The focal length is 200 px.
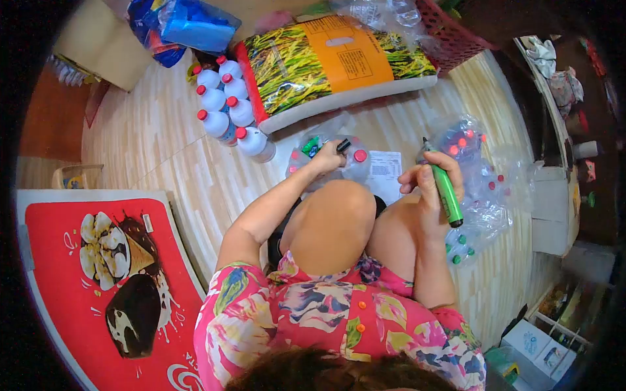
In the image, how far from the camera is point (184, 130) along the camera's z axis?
73.7cm

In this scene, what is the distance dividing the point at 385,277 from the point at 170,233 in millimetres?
725

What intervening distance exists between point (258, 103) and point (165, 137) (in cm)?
62.2

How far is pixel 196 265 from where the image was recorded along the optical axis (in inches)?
28.83

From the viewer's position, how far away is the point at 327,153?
454 millimetres

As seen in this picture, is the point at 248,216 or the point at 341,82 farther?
the point at 341,82

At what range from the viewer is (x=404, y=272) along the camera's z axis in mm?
315

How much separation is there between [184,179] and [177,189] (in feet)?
0.19

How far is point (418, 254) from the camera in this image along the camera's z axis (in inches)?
11.29

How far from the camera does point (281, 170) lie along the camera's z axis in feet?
2.36

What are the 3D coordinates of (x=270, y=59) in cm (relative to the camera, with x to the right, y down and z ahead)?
(-12.3, -37.7, 45.9)

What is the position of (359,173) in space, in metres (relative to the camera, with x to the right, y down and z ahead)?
(0.123, -0.060, 0.522)

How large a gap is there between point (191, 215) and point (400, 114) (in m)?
0.96

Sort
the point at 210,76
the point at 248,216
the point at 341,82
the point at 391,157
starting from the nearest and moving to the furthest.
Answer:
the point at 248,216 < the point at 341,82 < the point at 210,76 < the point at 391,157

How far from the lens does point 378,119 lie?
0.72 meters

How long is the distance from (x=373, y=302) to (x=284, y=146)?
59.0 centimetres

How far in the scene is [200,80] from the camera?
53.2 centimetres

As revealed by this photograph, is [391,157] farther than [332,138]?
Yes

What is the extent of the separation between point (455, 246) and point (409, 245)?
0.37 m

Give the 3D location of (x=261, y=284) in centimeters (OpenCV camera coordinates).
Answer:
(-7.3, 12.5, 25.6)

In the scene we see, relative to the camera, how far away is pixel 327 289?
282mm

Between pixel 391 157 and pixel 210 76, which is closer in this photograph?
pixel 210 76

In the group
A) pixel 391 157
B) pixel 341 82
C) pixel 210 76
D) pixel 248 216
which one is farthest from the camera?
pixel 391 157
